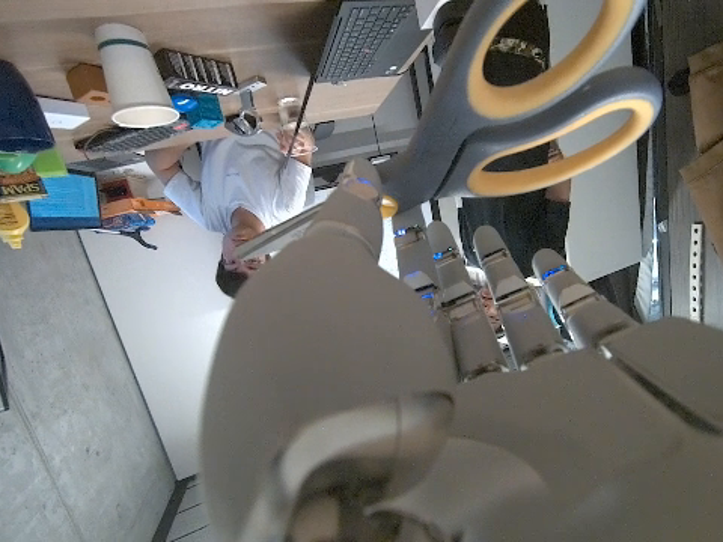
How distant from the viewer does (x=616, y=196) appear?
1.530 meters

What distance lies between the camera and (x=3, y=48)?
53.7 cm

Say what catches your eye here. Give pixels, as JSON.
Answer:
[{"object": "scissors", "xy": [518, 106]}]

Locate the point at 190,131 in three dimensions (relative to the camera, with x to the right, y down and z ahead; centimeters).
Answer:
(-47.0, -35.6, 102.0)

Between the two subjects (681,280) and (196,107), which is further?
(681,280)

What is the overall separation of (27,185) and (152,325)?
1.265m

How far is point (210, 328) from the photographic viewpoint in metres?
2.162

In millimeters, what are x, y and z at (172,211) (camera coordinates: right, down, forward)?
(-1019, -293, 1989)

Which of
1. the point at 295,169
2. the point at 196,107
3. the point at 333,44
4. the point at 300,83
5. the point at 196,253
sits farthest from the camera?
the point at 196,253

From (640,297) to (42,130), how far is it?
2.314 m

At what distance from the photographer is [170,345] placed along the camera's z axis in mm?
2146

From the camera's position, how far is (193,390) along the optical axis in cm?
219.1

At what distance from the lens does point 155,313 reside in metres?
2.116

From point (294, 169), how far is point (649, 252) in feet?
5.716

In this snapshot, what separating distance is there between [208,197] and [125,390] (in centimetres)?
138.1

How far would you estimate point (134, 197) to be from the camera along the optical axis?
191.4 centimetres

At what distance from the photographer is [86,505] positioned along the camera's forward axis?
151.5cm

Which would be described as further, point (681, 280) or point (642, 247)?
point (642, 247)
